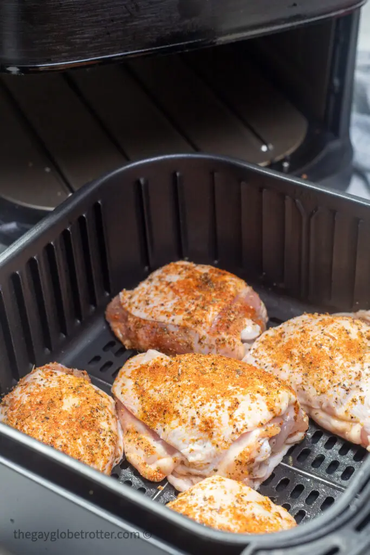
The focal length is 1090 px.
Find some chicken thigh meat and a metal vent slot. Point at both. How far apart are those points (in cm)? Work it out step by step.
Chicken thigh meat: pixel (203, 418), depth ≈ 63.6 cm
Metal vent slot: pixel (24, 317), depth ≈ 69.9 cm
Gap across the image ≈ 12.7 cm
Depth gap = 69.9 − 63.6 = 6.3 cm
Total distance = √(gap across the image² + depth gap²) = √(12.7² + 6.3²) = 14.2 cm
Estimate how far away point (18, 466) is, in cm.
56.1
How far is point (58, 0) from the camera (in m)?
0.609
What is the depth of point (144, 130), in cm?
84.7
